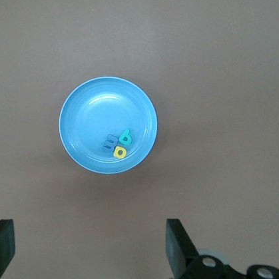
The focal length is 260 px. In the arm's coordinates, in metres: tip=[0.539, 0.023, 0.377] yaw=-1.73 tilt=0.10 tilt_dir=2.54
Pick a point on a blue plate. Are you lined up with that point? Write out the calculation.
Blue plate: pixel (91, 107)
Spot straight below the gripper: (110, 124)
Offset right in the picture ~ -0.037 m
Offset up in the picture ~ 0.036 m
Picture right, in the arm's axes = (cos(yaw), sin(yaw)) = (cos(-1.73), sin(-1.73)) = (-0.159, -0.987)
Picture up, in the arm's axes = (-sin(yaw), cos(yaw)) = (0.987, -0.159)
Move = offset right * picture right + offset up * picture up = -0.037 * (-0.159, -0.987) + 0.036 * (0.987, -0.159) = (0.041, 0.031) m
Goal = tip + move = (0.539, 0.023) + (0.041, 0.031) = (0.580, 0.054) m
Length of the move = sqrt(0.041**2 + 0.031**2) = 0.051 m
Lined up (within 0.02 m)? 0.051 >= 0.02, so no
